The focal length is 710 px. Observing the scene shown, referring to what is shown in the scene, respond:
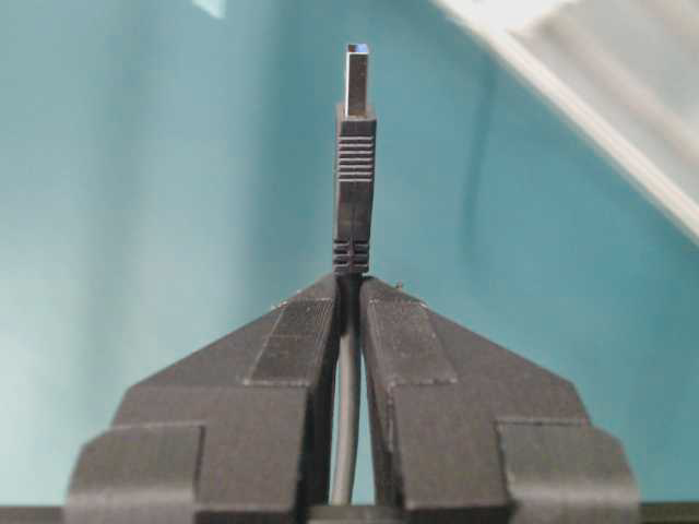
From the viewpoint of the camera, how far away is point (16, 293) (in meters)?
0.31

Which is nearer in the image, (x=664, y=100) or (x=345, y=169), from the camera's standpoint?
(x=345, y=169)

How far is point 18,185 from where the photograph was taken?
11.59 inches

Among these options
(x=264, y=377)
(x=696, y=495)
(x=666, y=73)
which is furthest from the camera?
(x=696, y=495)

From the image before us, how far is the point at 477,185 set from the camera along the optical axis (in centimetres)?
30.4

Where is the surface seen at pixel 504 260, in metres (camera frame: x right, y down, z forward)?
(0.071, -0.005, 0.317)

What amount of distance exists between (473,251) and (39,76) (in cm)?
19.3

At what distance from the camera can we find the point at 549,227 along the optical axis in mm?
313

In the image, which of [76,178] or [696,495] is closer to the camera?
[76,178]

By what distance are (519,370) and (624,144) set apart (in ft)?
0.70

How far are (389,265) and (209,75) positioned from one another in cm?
11.0

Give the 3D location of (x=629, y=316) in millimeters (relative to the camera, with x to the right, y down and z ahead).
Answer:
(132, 20, 329)

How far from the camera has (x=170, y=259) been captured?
30.9 centimetres

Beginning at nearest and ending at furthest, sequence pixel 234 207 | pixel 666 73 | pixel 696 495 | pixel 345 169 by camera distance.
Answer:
pixel 345 169 < pixel 666 73 < pixel 234 207 < pixel 696 495

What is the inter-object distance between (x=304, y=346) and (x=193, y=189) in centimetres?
21.0

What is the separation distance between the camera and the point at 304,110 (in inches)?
11.36

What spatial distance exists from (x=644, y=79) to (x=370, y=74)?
0.10 metres

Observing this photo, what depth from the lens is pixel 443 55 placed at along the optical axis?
28.4 centimetres

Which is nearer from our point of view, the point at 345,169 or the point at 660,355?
the point at 345,169

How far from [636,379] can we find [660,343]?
0.068ft

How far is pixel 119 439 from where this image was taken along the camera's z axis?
0.07 meters

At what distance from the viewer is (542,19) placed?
25.8 cm

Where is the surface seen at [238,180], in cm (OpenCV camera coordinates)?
(-4.5, -3.9, 29.8)
